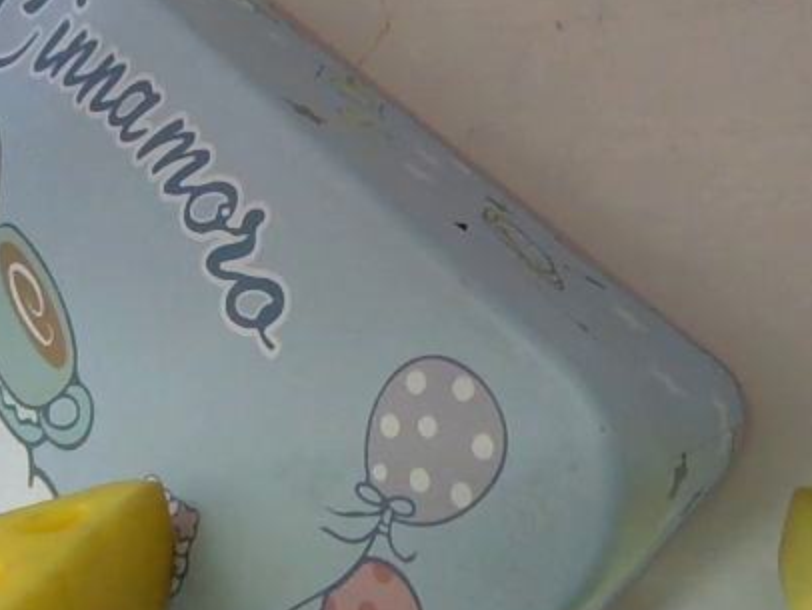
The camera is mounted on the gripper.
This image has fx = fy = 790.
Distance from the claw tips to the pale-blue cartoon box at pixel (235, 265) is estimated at 43 millimeters.
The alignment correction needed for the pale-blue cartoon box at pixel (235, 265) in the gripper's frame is 30 millimeters left and 27 millimeters up.
